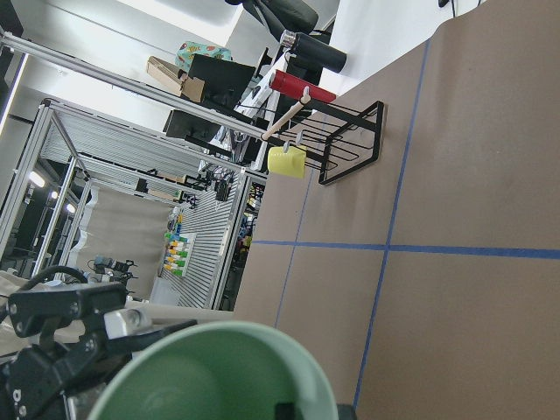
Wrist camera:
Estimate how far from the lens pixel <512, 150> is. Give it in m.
0.506 metres
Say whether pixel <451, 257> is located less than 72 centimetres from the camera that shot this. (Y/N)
Y
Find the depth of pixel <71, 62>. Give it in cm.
125.3 centimetres
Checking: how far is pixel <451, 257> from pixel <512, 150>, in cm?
15.8 centimetres
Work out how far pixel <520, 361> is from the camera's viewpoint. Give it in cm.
42.1 centimetres
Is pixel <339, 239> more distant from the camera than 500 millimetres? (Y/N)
Y
